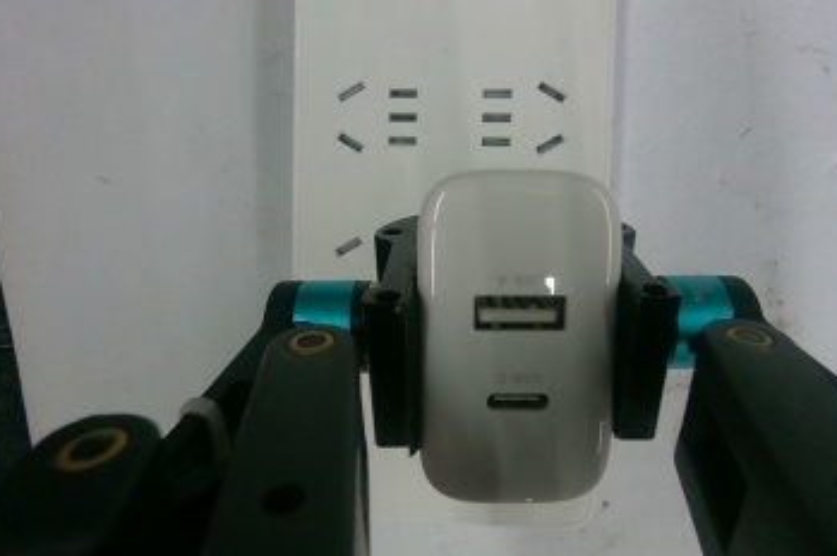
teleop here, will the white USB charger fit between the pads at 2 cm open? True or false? False
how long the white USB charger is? Around 6 cm, longest side.
